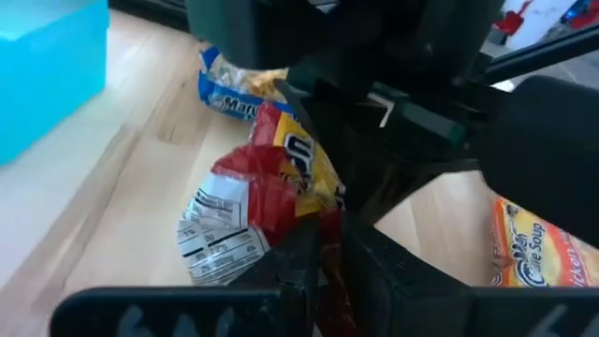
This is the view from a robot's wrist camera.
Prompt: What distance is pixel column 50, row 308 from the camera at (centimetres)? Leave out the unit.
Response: 13.5

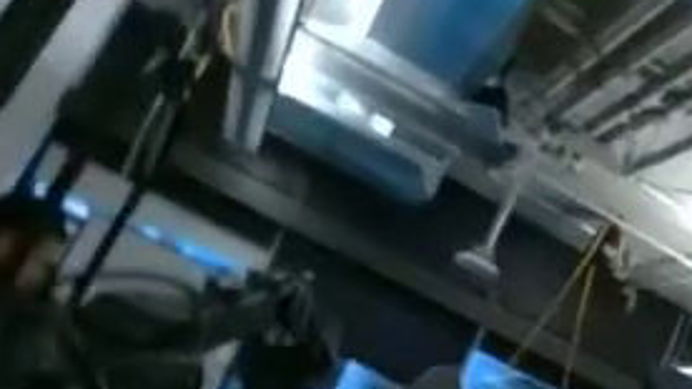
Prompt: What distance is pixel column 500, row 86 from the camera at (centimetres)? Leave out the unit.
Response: 359.0

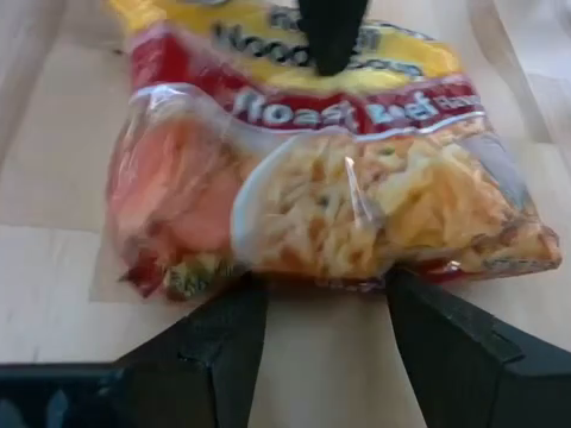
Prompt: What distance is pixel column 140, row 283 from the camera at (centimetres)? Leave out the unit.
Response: 9.2

